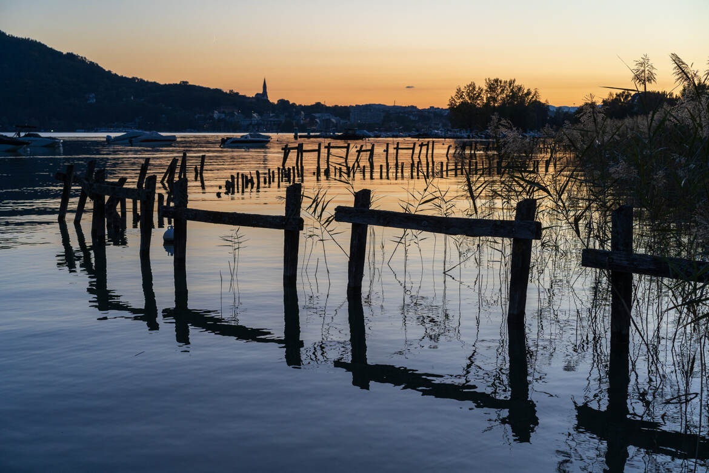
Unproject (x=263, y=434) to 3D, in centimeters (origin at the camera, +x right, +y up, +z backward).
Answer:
(-87, -190, -620)

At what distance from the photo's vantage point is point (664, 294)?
1116cm

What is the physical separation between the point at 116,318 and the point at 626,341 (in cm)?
777

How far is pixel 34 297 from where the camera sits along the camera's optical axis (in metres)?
11.9

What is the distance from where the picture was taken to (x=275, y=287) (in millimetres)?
12914

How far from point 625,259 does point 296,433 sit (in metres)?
4.33

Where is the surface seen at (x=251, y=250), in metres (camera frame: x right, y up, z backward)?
(-2.77, -0.38, -17.39)

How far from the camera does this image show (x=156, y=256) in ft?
53.9

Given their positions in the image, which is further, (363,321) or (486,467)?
(363,321)

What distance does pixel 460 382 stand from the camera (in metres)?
7.70

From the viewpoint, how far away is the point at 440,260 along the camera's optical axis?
15.5 metres

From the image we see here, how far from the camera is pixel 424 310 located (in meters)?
11.1

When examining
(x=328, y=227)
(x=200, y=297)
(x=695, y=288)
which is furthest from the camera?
(x=328, y=227)

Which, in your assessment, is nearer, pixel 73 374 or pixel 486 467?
pixel 486 467

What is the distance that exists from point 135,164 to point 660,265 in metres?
65.5

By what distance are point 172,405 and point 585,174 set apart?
7960 mm

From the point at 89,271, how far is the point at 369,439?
34.2 feet

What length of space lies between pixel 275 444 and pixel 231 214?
6671 mm

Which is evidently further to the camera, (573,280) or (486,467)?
(573,280)

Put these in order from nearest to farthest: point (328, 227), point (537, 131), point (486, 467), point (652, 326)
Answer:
point (486, 467) → point (652, 326) → point (537, 131) → point (328, 227)

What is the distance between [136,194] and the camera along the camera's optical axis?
1579cm

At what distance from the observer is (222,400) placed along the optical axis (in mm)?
7055

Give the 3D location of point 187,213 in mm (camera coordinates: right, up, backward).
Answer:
(-3310, 450, -12805)
